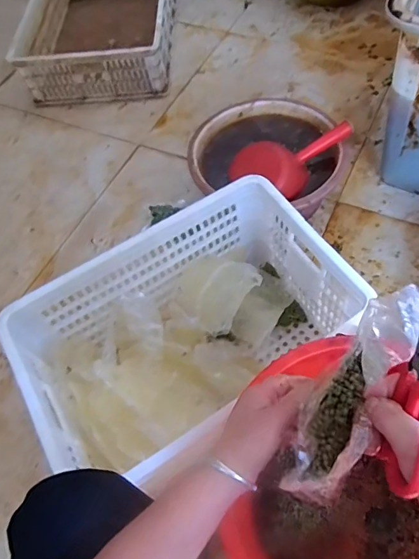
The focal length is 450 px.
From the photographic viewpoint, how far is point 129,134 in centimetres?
135.8

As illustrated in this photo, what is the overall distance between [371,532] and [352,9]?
5.368 ft

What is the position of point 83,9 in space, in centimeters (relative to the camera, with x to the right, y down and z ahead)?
(-47.8, -103.7, 176.6)

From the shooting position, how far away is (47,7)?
1610mm

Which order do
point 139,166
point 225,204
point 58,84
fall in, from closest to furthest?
point 225,204
point 139,166
point 58,84

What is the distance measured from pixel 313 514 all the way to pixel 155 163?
964 millimetres

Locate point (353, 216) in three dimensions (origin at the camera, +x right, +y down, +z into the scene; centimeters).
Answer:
(36.2, -15.8, 110.3)

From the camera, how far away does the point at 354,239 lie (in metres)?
1.064

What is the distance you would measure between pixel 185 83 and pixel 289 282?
2.792ft

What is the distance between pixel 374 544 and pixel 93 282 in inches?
23.87

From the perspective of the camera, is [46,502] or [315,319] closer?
[46,502]

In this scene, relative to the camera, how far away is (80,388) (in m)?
0.753

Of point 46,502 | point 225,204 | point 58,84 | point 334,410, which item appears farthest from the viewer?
point 58,84

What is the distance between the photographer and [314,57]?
56.65 inches

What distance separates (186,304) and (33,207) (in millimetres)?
641

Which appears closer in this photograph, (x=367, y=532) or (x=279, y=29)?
(x=367, y=532)

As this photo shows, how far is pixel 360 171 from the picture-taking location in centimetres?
115.8

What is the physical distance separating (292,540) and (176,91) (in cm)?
128.2

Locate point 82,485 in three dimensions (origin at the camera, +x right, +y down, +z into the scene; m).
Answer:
(-0.119, 0.196, 0.450)

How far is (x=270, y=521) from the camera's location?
643mm

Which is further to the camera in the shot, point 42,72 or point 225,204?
point 42,72

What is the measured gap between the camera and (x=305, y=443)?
1.236 ft

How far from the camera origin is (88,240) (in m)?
1.178
